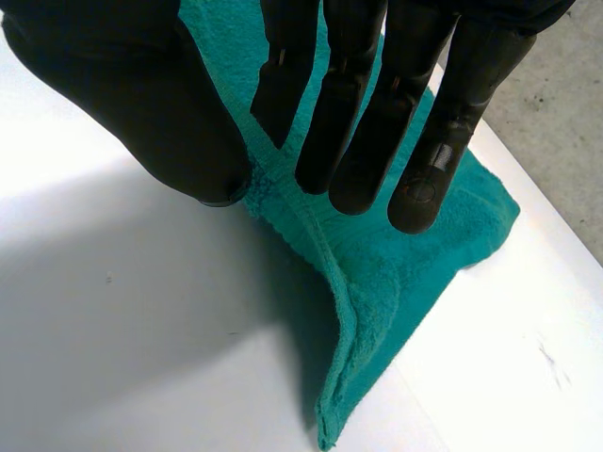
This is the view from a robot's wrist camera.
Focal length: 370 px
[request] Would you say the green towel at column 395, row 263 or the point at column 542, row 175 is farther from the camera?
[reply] The point at column 542, row 175 is more distant.
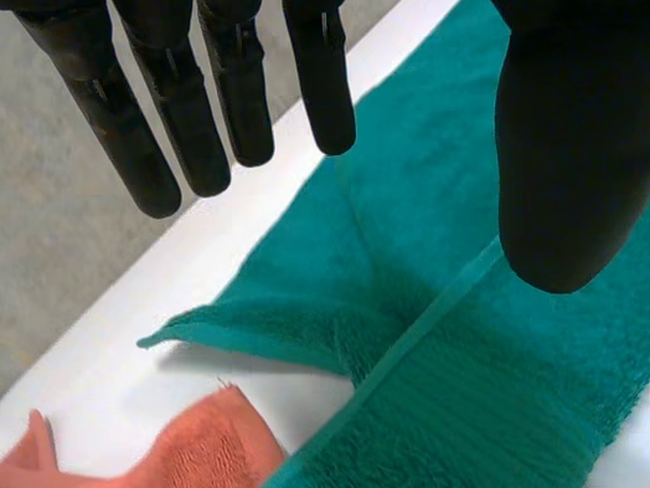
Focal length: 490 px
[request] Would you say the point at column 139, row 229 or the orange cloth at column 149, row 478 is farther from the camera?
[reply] The point at column 139, row 229 is more distant.
